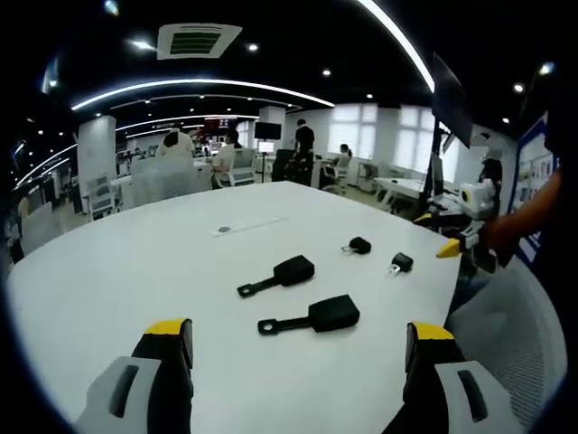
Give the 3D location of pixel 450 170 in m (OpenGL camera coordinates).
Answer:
(2.884, 1.190, -2.657)

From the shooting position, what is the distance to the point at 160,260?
0.388m

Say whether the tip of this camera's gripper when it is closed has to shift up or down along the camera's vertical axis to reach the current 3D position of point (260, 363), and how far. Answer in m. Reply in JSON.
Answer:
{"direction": "down", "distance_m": 0.116}

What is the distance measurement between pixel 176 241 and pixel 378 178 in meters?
2.199

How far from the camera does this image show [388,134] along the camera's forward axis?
3.546 meters

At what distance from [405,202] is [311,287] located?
2.398m

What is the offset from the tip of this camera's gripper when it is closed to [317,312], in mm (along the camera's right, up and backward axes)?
(26, -64, -163)

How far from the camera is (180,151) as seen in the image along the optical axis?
6.918 feet

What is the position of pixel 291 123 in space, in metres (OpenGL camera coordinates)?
(-0.243, 3.619, -5.596)

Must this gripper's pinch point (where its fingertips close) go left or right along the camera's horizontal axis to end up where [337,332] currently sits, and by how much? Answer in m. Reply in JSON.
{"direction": "right", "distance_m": 0.057}

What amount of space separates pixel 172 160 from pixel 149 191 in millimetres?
251

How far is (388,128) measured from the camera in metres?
3.514

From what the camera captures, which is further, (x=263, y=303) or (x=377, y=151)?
(x=377, y=151)

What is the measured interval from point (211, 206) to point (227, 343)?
671 mm

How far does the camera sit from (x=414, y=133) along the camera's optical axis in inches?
122.49

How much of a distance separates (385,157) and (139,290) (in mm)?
4536

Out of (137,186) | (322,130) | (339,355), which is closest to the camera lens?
(339,355)

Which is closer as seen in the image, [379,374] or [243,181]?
[379,374]

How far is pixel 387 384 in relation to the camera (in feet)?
0.580

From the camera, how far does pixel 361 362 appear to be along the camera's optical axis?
0.216 meters

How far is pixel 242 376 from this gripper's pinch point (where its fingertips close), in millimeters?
164

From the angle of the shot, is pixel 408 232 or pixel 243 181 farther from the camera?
pixel 243 181

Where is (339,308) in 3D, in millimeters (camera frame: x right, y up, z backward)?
(64, -119, -280)

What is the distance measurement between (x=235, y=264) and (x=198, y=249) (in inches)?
5.27

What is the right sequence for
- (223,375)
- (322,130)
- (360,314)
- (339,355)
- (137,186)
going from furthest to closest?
1. (322,130)
2. (137,186)
3. (360,314)
4. (339,355)
5. (223,375)

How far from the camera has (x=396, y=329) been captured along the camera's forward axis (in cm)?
26.6

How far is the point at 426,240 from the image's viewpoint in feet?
1.965
